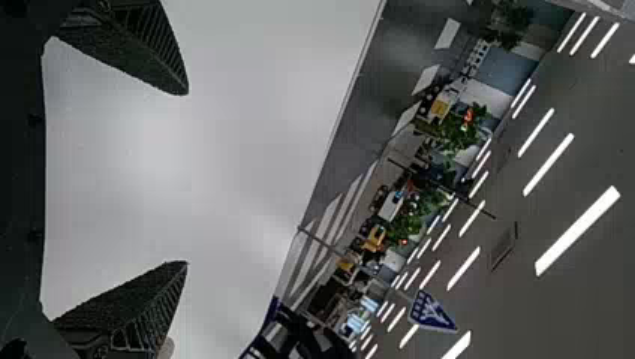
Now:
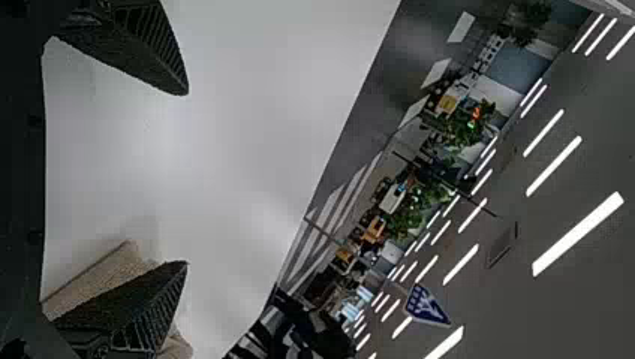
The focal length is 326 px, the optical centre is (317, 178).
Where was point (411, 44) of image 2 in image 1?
[399, 52]
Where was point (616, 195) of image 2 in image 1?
[612, 189]
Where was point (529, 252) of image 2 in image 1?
[530, 252]
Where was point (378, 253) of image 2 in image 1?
[380, 262]
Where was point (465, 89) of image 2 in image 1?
[455, 93]
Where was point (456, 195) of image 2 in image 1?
[454, 198]
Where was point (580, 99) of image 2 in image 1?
[569, 97]
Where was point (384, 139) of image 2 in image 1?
[378, 147]
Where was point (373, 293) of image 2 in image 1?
[378, 303]
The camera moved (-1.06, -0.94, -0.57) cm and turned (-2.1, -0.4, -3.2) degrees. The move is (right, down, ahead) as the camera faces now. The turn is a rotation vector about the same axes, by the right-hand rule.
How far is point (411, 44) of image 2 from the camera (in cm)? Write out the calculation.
Same point in image 1: (399, 52)
Lens distortion: small
Without the rotation = (399, 52) rotated by (2.1, 0.4, 3.2) degrees = (410, 43)
Shift in x = 410 - 411 = -1 px, too small to triangulate
Depth by eye ≈ 386.7 cm
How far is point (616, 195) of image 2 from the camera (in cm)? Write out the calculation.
Same point in image 1: (612, 189)
Lens distortion: small
Without the rotation = (612, 189) rotated by (2.1, 0.4, 3.2) degrees = (615, 194)
Shift in x = 615 - 616 = -1 px, too small to triangulate
Depth by eye ≈ 321.2 cm
